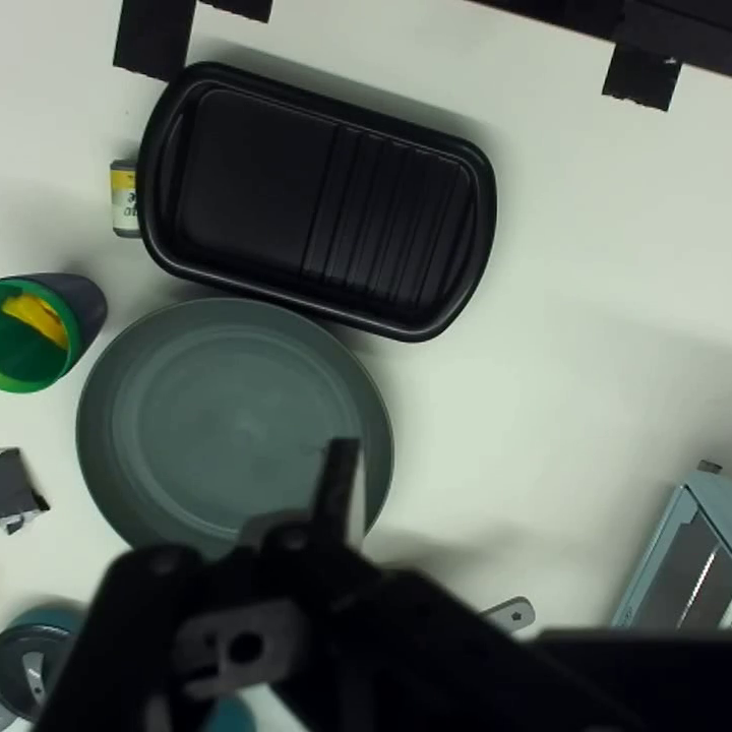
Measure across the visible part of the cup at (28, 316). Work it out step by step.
True span: about 8.3 cm
Edge pixels: (23, 274), (38, 390)
Span in pixels = sqrt((38 - 23)^2 + (390 - 274)^2) = 117 px
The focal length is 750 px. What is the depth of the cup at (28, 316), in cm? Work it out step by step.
Distance from the camera = focal length * true span / span in pixels = 750 * 8.3 / 117 = 53.2 cm
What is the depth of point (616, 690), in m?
0.086
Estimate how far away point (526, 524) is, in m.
0.661
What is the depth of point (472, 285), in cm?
57.0
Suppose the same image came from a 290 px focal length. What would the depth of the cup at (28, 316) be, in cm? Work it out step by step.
Distance from the camera = focal length * true span / span in pixels = 290 * 8.3 / 117 = 20.6 cm
